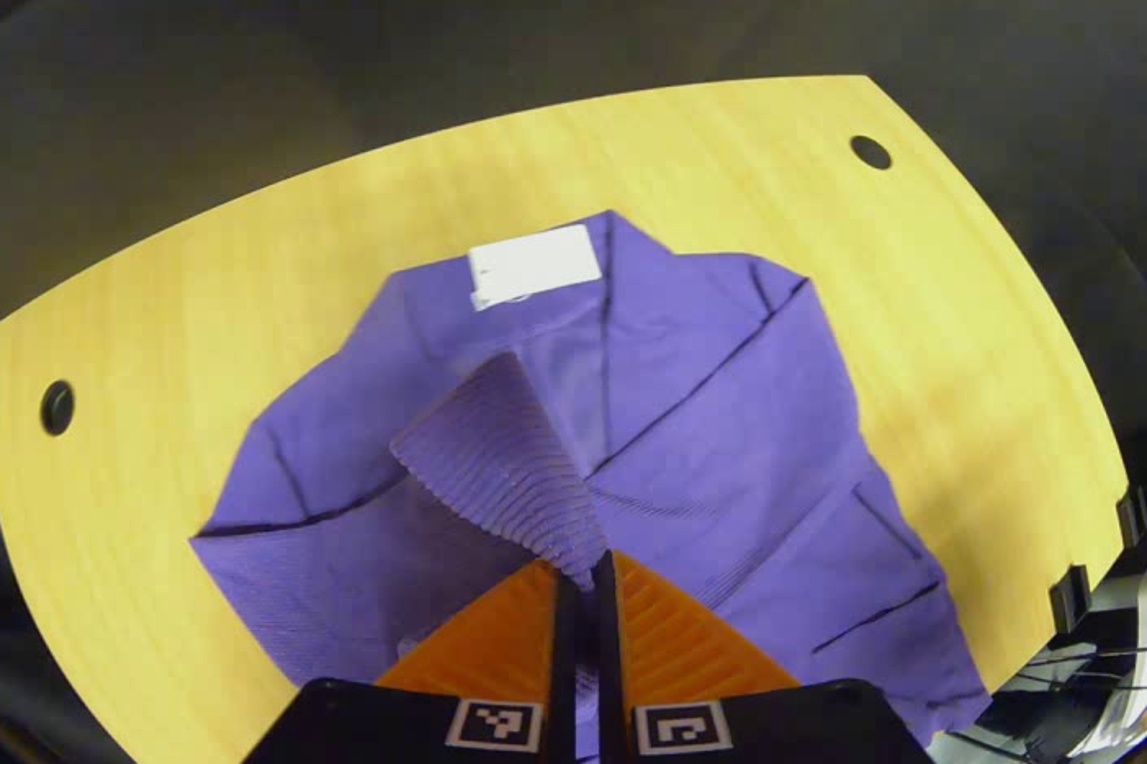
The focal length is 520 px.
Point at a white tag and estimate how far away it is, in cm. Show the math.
Position in the image: (526, 265)
Edge pixels: (473, 280), (593, 248)
Apparent size = √((593 - 473)² + (280 - 248)²) = 124 px
Physical size ≈ 9.9 cm
Distance from the camera = focal length · physical size / apparent size = 520 · 9.9 / 124 = 41.5 cm
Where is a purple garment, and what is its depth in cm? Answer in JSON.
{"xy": [686, 375], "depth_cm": 37.9}
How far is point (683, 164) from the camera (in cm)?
46.8
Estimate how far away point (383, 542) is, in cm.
29.3
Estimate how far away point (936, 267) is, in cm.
45.5
